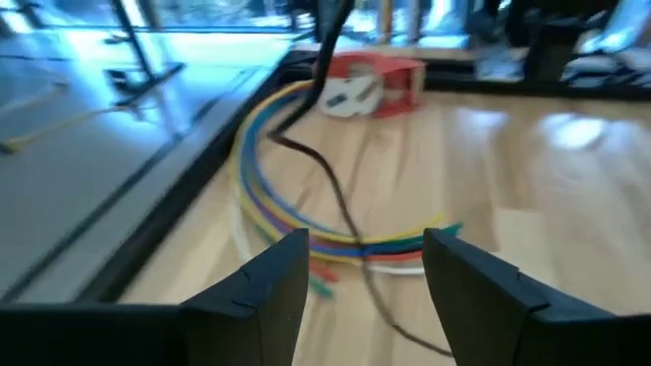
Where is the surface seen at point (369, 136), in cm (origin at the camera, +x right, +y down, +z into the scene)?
(4.8, -5.8, 38.3)

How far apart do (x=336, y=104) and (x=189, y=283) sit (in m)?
0.26

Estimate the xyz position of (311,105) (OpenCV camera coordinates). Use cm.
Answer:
(-2.3, -10.9, 44.4)

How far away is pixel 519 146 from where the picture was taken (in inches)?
13.93

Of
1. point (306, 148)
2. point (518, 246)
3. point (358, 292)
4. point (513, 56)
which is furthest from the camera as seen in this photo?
point (513, 56)

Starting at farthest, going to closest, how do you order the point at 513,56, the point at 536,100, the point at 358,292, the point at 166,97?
the point at 166,97 → the point at 513,56 → the point at 536,100 → the point at 358,292

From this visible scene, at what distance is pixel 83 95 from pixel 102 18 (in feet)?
4.53

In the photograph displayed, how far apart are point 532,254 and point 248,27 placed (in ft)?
11.64

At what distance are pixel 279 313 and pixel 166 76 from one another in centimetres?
302.2

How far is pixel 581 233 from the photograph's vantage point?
26.4 cm

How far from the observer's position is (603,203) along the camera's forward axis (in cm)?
28.6

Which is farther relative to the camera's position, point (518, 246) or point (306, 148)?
point (306, 148)

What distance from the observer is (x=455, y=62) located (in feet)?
1.59

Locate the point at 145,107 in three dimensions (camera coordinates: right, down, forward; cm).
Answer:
(-126.3, -54.7, 226.0)

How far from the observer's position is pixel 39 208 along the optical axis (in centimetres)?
152.4

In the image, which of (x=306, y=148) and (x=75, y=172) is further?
(x=75, y=172)

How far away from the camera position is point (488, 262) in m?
0.07

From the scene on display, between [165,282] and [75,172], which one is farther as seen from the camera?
[75,172]

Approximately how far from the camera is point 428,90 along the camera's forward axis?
1.510ft

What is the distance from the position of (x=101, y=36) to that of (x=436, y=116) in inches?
159.83

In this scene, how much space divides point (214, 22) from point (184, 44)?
36.9 cm

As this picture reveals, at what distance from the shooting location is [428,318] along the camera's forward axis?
0.22 meters

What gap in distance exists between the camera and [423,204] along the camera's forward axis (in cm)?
29.8
